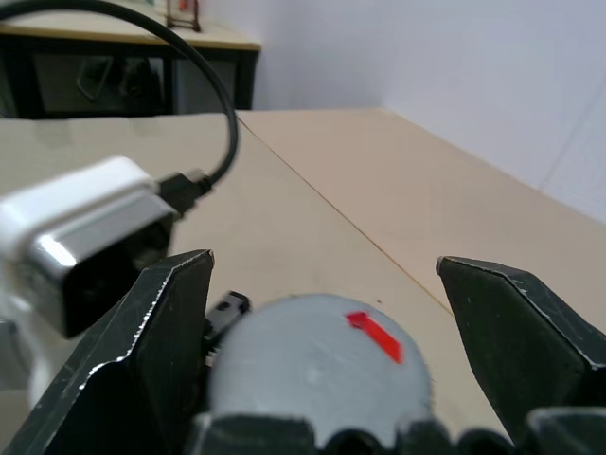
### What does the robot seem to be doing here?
It seems to be positioning its open gripper around a rounded object, perhaps to grasp it.

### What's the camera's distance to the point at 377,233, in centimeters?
44.1

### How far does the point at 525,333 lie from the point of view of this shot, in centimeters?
6.8

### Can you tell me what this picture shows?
A gripper's two dark jaws sit on either side of a rounded grey object with a red mark, with a cabled white and silver device at the left and a pale tabletop behind.

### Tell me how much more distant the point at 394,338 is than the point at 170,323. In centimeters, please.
2.4

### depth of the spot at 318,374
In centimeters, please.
8.4

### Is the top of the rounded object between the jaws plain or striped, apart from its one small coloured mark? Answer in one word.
Plain

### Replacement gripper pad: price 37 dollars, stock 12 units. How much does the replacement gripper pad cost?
37 dollars

